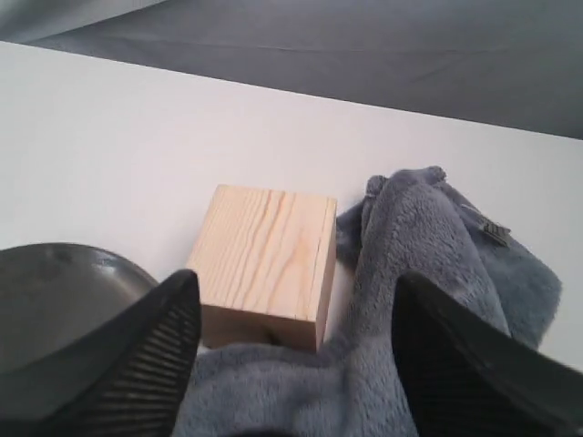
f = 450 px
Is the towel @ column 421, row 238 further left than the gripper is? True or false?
False

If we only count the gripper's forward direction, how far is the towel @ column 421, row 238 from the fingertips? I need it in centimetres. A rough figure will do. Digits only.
15

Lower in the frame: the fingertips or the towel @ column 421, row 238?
The fingertips

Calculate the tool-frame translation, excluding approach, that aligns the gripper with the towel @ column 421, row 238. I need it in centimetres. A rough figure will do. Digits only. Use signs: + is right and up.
8, -5

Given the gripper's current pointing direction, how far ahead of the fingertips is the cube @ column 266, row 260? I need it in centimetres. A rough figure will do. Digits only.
12

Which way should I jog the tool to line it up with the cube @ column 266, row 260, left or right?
left

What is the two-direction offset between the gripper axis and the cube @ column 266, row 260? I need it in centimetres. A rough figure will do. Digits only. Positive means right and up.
-1, -4

